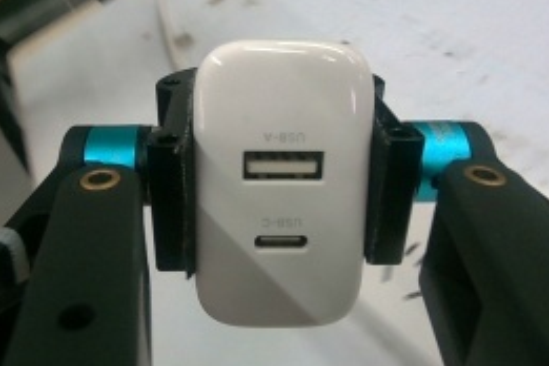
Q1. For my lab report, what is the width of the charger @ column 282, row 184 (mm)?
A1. Best guess: 33 millimeters.

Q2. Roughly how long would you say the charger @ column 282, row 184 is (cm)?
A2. Approximately 5.9 centimeters.

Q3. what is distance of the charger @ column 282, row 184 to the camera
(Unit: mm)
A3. It's roughly 90 millimeters from the lens.

